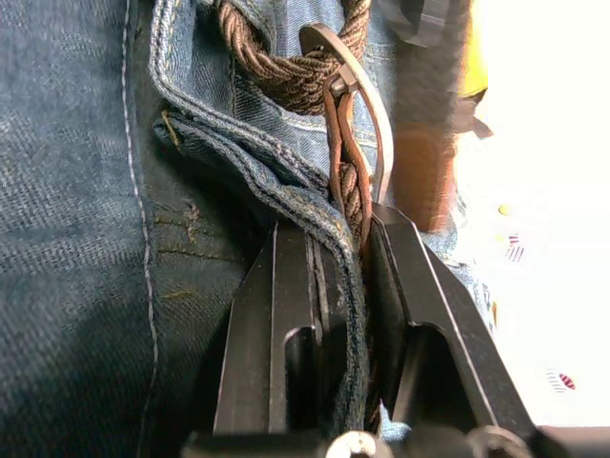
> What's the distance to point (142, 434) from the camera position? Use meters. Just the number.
0.07
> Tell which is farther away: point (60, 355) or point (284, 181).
point (284, 181)
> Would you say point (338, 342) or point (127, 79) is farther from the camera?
point (127, 79)
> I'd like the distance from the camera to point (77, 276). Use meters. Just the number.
0.07
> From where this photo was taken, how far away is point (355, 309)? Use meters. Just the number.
0.07
